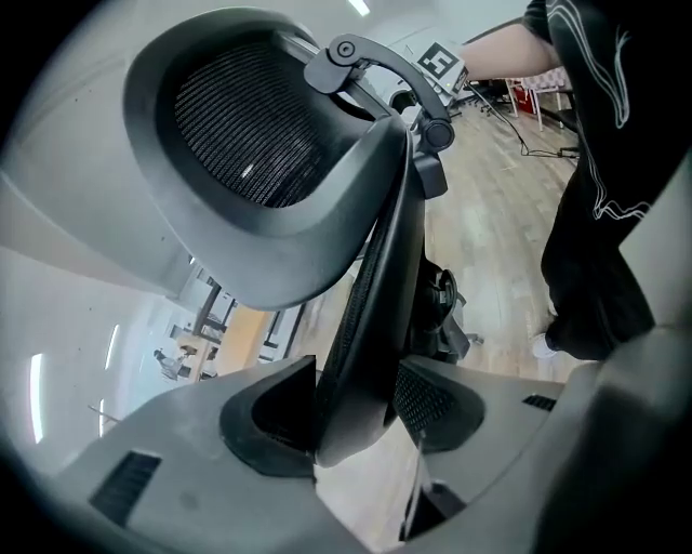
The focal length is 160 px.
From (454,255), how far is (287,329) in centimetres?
184.8

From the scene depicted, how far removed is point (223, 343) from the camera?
111.7cm

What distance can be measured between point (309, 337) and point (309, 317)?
23.4 cm

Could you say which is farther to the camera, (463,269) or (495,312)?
(463,269)

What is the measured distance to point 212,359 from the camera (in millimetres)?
2678

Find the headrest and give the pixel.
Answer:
(244, 150)

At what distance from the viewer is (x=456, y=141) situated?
5.424ft

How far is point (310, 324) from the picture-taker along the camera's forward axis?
170.7cm

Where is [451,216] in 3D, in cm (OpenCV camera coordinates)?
(85.9, -49.5, 119.8)

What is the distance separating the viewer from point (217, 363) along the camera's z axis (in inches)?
39.75

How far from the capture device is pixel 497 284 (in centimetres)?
75.7

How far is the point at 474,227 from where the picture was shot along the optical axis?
1.01 metres

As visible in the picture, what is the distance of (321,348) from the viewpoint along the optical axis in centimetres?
144.3

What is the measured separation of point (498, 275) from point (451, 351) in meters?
0.71

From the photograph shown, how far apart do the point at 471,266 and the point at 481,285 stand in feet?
0.48

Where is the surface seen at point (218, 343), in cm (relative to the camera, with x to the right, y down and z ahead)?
(-127.8, 66.8, 128.9)
